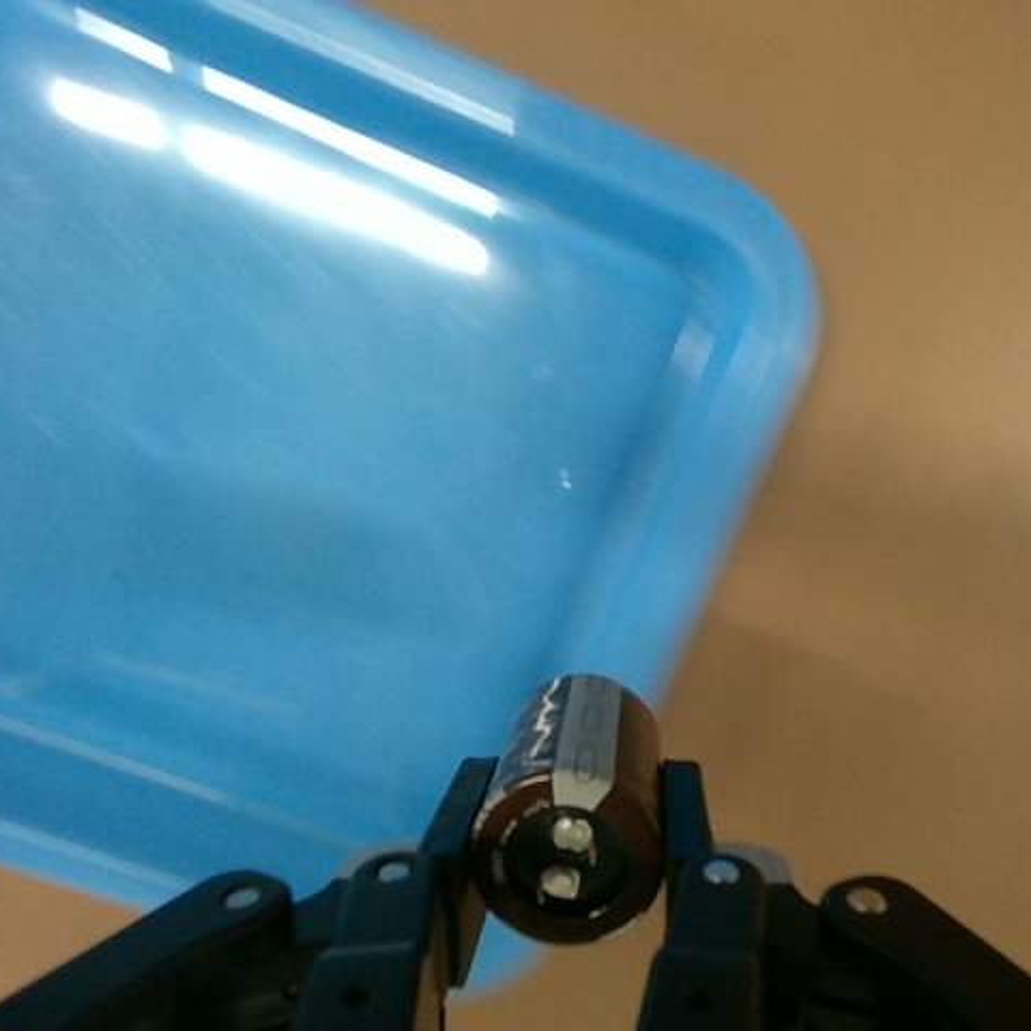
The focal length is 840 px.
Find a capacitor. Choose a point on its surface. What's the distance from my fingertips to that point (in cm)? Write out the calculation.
Where the fingertips would meet: pixel (577, 839), depth: about 16.4 cm
Capacitor: pixel (568, 858), depth: about 13.1 cm
Ahead = object depth - fingertip depth = 13.1 - 16.4 = -3.3 cm
Right of the fingertips: about 0.1 cm
Down from the fingertips: about -1.0 cm
Total distance = sqrt(ahead^2 + right^2 + down^2) = sqrt((-3.3)^2 + 0.1^2 + (-1.0)^2) = 3.4 cm
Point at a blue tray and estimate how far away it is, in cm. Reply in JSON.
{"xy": [368, 376], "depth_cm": 24.9}
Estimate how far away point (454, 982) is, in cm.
12.7
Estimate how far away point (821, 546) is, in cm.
26.7
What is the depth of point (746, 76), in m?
0.235
